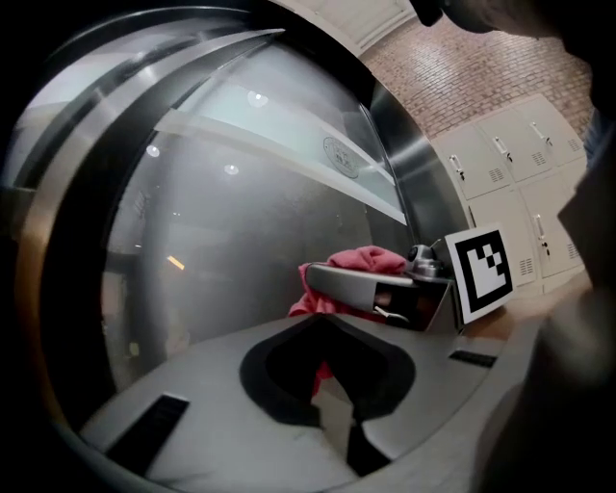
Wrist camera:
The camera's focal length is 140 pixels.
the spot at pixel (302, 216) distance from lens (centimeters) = 20.3
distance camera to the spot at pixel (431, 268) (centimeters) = 8.7
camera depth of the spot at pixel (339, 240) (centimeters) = 24.0
